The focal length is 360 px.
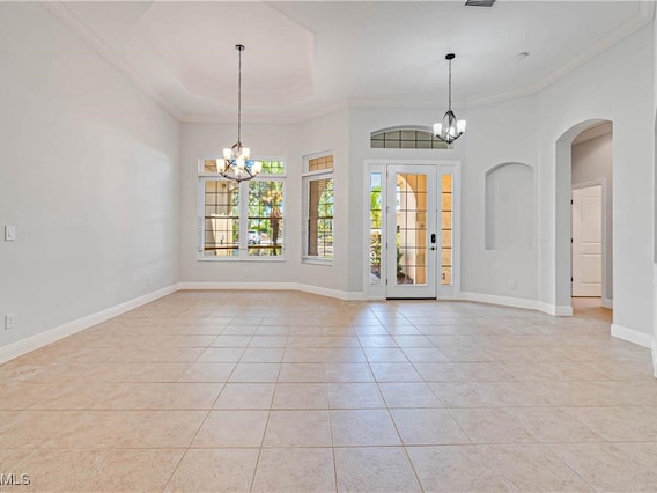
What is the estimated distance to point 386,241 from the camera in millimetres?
6428

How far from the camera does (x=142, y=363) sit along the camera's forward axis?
313cm

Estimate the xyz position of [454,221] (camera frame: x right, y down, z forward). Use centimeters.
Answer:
(219, -44, 641)

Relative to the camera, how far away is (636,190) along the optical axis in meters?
4.01

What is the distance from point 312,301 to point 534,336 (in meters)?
3.28

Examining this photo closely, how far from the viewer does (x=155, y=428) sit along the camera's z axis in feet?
6.82

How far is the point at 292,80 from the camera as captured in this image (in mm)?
5981

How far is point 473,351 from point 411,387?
3.92ft

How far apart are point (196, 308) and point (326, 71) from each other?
4024mm

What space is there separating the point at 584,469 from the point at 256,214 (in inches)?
256

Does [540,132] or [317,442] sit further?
[540,132]

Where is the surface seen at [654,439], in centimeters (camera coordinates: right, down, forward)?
(181, 107, 206)

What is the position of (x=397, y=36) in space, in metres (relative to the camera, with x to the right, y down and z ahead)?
(0.81, -2.49, 4.32)

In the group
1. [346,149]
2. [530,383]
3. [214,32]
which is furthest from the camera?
[346,149]

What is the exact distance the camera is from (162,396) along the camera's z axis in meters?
2.51

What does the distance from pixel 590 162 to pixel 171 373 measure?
7.30 m

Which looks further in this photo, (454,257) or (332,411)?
(454,257)

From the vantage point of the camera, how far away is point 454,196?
6.43 m

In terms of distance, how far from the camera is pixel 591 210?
6.99 meters

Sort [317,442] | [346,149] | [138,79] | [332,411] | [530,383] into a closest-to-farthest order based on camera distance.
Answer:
[317,442]
[332,411]
[530,383]
[138,79]
[346,149]

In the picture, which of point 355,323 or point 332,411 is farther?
point 355,323

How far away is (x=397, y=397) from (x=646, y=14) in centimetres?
455

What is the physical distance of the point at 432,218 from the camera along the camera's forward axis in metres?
6.45
